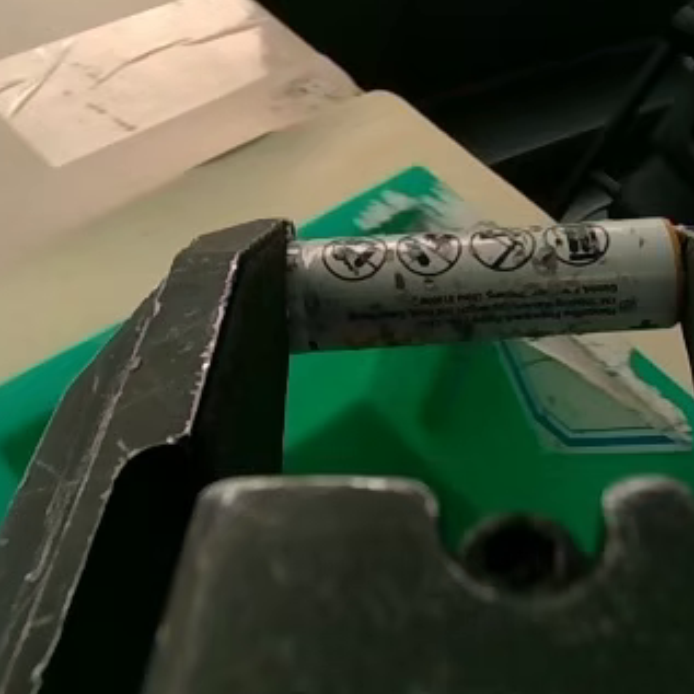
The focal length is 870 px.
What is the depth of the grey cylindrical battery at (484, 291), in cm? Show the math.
Physical size ~ 1.4 cm
Opposite edges: (480, 227), (488, 339)
Size in pixels = sqrt((488 - 480)**2 + (339 - 227)**2) = 112 px
Depth = focal length * physical size / size in pixels = 870 * 1.4 / 112 = 10.9 cm
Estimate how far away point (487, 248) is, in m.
0.105
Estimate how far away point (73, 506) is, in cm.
6.0
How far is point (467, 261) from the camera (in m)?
0.105
